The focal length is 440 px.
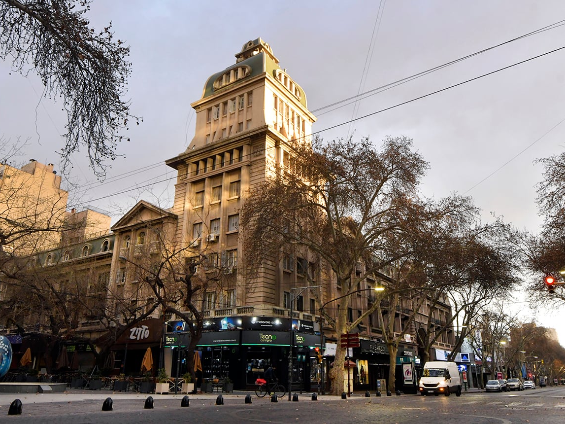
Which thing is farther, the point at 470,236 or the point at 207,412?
the point at 470,236

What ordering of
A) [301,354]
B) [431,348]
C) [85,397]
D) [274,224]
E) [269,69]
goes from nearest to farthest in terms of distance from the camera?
[85,397] → [274,224] → [301,354] → [269,69] → [431,348]

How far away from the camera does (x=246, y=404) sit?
17502mm

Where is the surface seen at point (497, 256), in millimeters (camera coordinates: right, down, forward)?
(16430, 3400, 33042)

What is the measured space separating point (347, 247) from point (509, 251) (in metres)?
14.7

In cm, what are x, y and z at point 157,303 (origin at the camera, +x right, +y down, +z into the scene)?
(-741, 541, 2588)

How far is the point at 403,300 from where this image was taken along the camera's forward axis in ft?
180

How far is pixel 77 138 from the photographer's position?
6431mm

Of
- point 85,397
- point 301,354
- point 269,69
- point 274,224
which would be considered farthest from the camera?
point 269,69

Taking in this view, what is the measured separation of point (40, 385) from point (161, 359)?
12.9m

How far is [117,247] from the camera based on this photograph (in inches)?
1615

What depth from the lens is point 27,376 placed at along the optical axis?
28.2 m

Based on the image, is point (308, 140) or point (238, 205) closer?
point (238, 205)

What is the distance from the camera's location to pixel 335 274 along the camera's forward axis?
39263 mm

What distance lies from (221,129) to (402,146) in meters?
18.4

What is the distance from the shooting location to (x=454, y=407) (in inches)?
665

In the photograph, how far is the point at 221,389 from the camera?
27591 millimetres

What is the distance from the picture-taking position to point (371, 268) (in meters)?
30.3

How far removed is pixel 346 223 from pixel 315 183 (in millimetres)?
4266

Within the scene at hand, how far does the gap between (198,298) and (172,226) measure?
286 inches

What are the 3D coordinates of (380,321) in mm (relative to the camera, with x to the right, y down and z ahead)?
(8427, 9374, 37317)

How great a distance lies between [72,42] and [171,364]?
32152 millimetres
